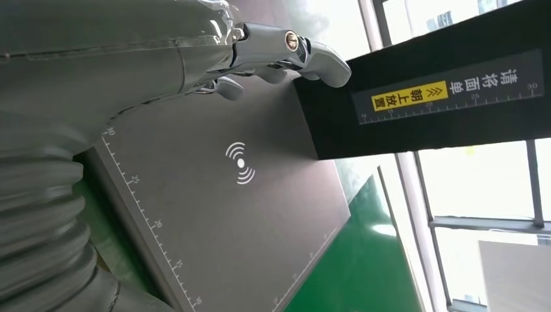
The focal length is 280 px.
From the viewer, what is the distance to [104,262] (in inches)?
9.15

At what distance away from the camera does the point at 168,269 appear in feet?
0.820

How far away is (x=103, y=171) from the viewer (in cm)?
22.0

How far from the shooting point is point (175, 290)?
0.829ft

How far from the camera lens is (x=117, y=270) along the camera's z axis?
0.238 meters
